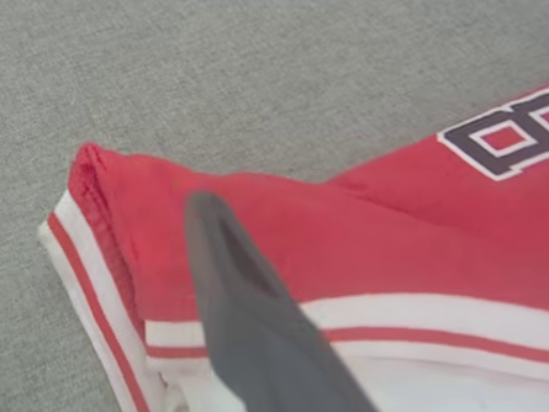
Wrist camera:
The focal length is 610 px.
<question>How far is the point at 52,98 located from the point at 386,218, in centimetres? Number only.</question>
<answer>13.6</answer>
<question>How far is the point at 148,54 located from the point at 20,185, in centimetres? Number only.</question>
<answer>8.3</answer>
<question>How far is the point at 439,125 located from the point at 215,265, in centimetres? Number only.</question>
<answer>18.9</answer>
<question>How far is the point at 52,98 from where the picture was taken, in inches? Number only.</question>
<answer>9.4</answer>
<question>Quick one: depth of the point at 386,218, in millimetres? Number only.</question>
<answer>209</answer>
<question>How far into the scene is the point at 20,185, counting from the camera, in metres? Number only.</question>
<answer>0.215</answer>
